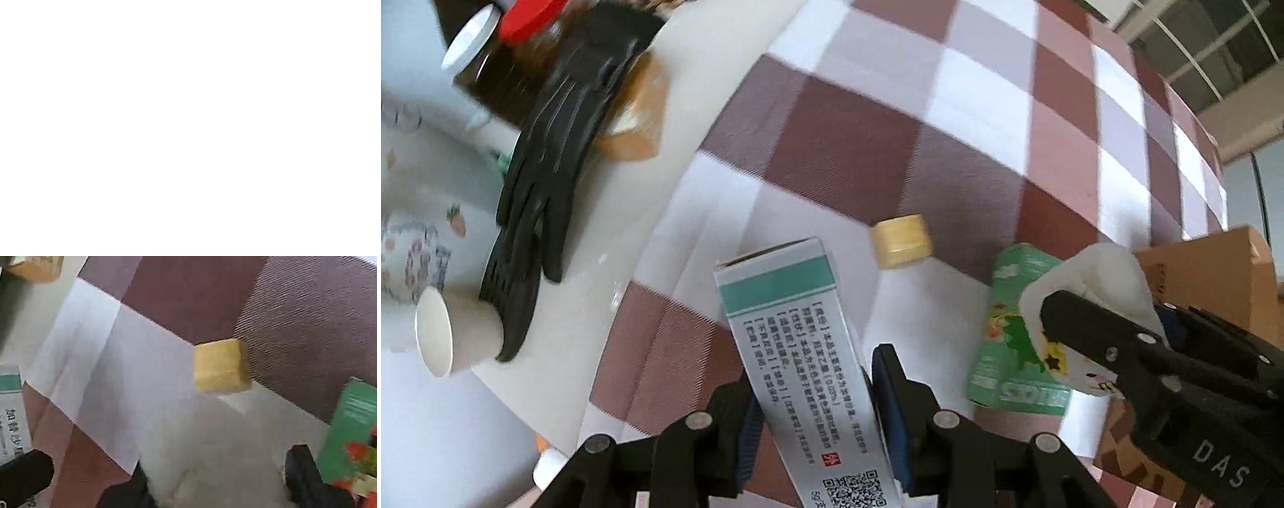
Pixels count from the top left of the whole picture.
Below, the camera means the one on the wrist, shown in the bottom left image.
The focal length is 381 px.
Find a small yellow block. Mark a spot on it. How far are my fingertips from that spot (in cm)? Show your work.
Where the fingertips would meet: pixel (234, 445), depth ≈ 12.9 cm
Small yellow block: pixel (221, 364), depth ≈ 23.2 cm
Forward = object depth - fingertip depth = 23.2 - 12.9 = 10.3 cm
Right of the fingertips ≈ -0.7 cm
Down from the fingertips ≈ -2.2 cm
Distance = sqrt(forward^2 + right^2 + down^2) = sqrt(10.3^2 + (-0.7)^2 + (-2.2)^2) = 10.6 cm
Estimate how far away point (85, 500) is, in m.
0.267
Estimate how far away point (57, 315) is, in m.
0.330
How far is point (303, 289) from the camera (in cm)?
24.3
